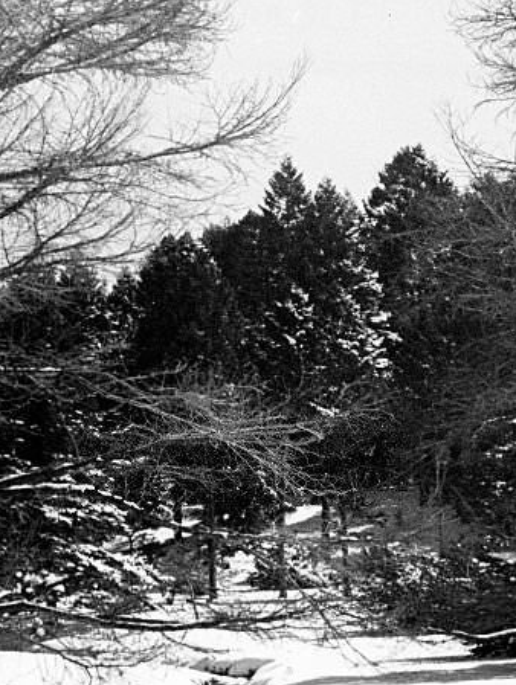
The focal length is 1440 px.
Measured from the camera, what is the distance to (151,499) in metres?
13.2

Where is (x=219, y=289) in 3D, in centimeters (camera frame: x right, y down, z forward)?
(-82, -111, 3044)

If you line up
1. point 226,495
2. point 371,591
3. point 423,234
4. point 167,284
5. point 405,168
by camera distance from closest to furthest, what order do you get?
point 371,591 < point 226,495 < point 423,234 < point 167,284 < point 405,168

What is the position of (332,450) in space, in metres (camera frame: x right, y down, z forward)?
(0.75, 1.10, 14.61)

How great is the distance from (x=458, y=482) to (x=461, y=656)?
6.42 m

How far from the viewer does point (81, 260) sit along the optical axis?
12026 mm

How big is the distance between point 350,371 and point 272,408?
50.1 ft

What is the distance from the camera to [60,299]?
13.1 meters

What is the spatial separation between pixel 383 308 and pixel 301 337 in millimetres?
14367

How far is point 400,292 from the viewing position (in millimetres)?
42723

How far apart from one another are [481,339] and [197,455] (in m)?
11.1

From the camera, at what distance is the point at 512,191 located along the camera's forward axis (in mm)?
19395

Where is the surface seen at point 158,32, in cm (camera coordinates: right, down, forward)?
(-77, -236, 1124)

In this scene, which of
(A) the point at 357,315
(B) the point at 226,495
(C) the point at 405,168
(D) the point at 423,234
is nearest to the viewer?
(B) the point at 226,495

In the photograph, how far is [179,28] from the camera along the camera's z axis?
1136 cm

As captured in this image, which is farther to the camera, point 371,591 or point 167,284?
point 167,284

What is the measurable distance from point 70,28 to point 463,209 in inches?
350

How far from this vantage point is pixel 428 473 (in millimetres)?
23437

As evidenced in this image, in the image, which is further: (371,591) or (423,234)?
(423,234)

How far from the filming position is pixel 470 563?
34.6ft

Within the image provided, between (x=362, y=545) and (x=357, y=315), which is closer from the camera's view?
(x=362, y=545)

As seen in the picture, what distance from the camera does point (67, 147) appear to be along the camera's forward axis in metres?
11.6

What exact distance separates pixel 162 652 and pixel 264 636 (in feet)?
2.73
